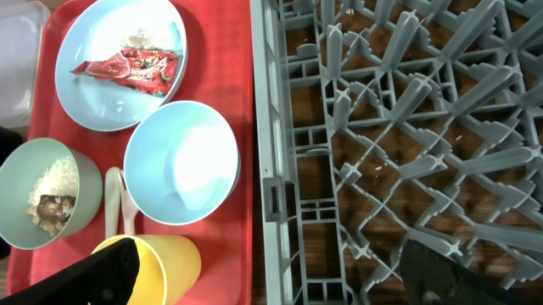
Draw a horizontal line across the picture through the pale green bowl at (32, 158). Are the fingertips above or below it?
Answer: Below.
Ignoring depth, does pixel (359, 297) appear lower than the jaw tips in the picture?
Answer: Yes.
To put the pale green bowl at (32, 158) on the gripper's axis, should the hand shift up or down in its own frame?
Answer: Down.
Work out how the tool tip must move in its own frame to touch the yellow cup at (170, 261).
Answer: 0.081 m left, 0.105 m down, 0.095 m forward.
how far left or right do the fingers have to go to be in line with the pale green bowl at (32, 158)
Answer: 0.279 m left.
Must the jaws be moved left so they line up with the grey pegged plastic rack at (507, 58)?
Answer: No.
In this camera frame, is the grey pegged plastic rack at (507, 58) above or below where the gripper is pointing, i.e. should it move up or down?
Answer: Up.
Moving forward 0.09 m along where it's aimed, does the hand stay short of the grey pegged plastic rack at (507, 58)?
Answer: Yes.
